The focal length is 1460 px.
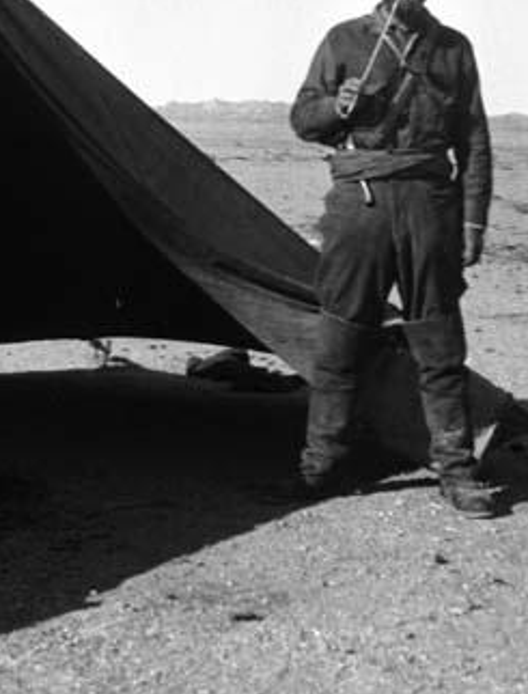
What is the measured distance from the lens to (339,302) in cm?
600

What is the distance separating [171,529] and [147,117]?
5.99ft

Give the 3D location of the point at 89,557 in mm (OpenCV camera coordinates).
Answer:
(-639, 768, 5387)

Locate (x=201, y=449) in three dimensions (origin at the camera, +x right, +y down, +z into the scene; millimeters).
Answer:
(-296, 485, 6958)

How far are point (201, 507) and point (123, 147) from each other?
1.53 metres

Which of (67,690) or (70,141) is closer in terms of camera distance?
(67,690)

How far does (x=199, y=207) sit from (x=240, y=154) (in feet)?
114

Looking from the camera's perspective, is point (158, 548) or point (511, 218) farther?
point (511, 218)

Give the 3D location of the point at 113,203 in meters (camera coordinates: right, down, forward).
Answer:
(-0.72, -0.68, 6.93)

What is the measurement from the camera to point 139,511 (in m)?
5.98

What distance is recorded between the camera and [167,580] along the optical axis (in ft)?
16.9

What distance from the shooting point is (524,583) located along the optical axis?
206 inches

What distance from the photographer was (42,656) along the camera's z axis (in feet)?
14.6

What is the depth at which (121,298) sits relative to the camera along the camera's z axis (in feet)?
24.1

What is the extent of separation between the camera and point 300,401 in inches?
316

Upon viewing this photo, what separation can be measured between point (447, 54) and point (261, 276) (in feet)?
3.97

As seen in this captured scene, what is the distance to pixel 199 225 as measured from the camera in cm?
620

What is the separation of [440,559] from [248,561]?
0.71 meters

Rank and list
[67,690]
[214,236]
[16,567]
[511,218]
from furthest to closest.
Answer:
[511,218] > [214,236] > [16,567] > [67,690]

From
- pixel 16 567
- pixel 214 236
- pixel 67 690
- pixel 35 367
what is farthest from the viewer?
pixel 35 367

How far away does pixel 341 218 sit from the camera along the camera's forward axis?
5988mm

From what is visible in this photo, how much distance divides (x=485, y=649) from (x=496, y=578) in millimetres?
654

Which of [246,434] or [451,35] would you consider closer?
[451,35]
